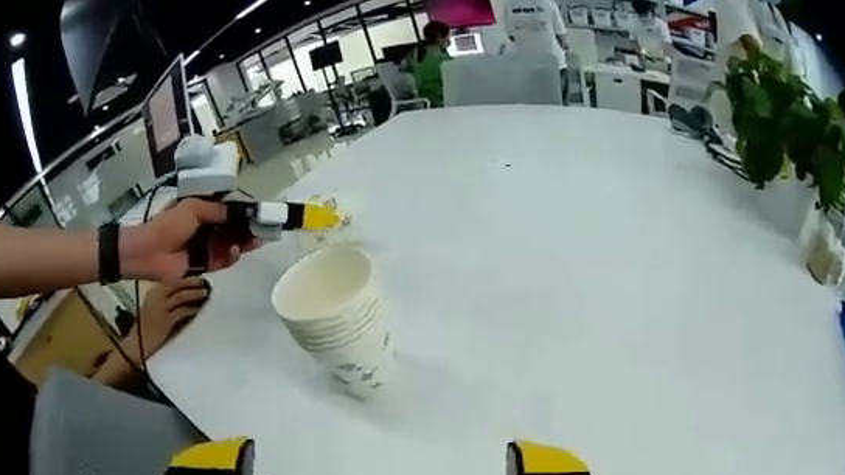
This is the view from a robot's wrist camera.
Quick check: the cup at (347, 354) wider than 3 centimetres? True or false? true
How long is the cup at (347, 354), measured along its longest visible side, in centimeters? Reply in plain English. It's 11.9 centimetres long.
